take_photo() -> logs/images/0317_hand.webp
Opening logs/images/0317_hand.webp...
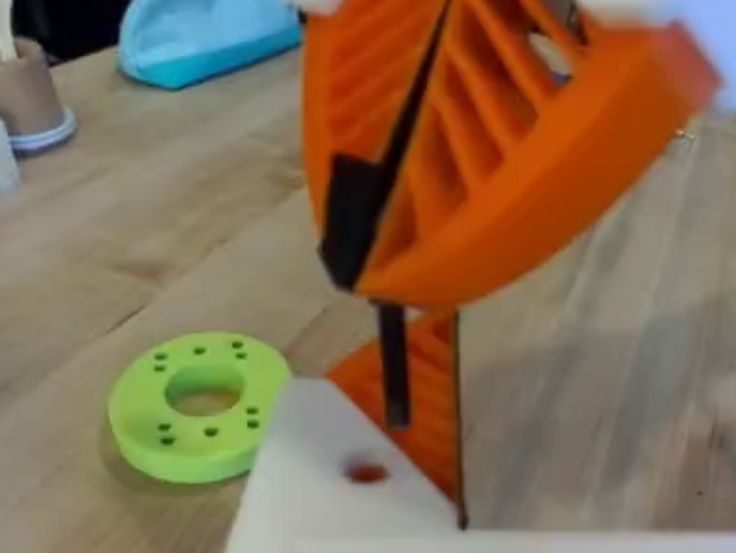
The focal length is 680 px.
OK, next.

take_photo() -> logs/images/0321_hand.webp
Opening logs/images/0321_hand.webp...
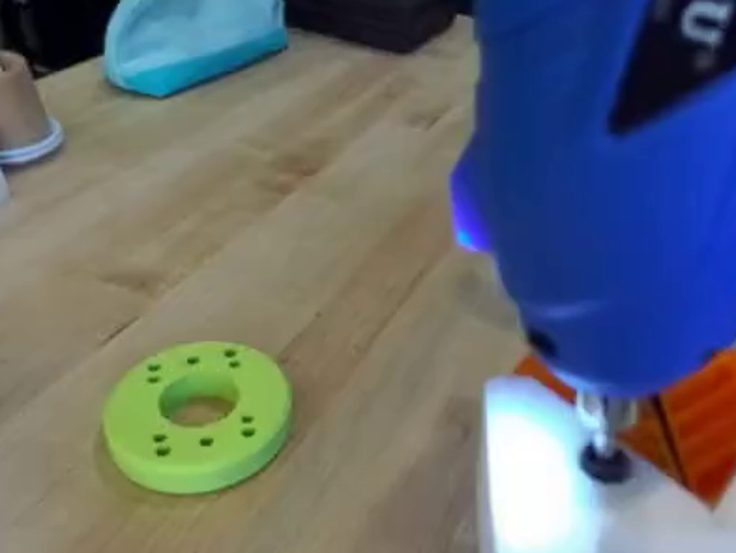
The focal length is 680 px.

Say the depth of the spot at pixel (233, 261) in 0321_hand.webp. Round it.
about 19 inches
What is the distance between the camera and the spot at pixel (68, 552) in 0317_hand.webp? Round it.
about 12 inches
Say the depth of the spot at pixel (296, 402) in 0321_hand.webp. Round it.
about 15 inches
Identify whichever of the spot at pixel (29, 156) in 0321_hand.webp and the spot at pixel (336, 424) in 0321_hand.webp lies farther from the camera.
the spot at pixel (29, 156) in 0321_hand.webp
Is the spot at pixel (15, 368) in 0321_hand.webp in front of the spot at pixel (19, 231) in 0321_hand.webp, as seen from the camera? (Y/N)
Y
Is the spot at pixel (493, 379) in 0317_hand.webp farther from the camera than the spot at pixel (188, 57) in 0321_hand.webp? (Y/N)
N
